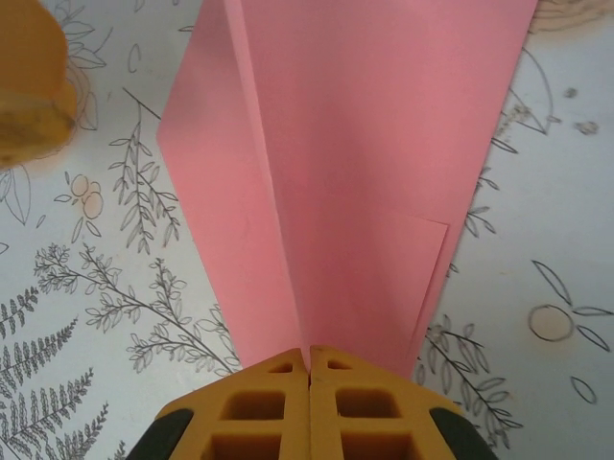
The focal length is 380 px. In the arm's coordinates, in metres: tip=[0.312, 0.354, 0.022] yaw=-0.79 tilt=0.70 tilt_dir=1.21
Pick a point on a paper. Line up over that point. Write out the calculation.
Paper: at (374, 100)
Where the gripper would land: (318, 362)
Gap right in the picture ~ 0.019 m
Gap up in the picture ~ 0.069 m
Picture right, in the arm's axes = (cos(yaw), sin(yaw)) = (cos(-0.79), sin(-0.79)) = (0.704, -0.710)
Picture up, in the arm's axes = (-sin(yaw), cos(yaw)) = (0.710, 0.704)
Move = gap right * picture right + gap up * picture up = 0.019 * (0.704, -0.710) + 0.069 * (0.710, 0.704) = (0.062, 0.035) m
Goal = tip + move = (0.312, 0.354) + (0.062, 0.035) = (0.374, 0.389) m
Distance to move = sqrt(0.062**2 + 0.035**2) = 0.071 m
Lined up already (within 0.02 m)? 0.071 >= 0.02, so no
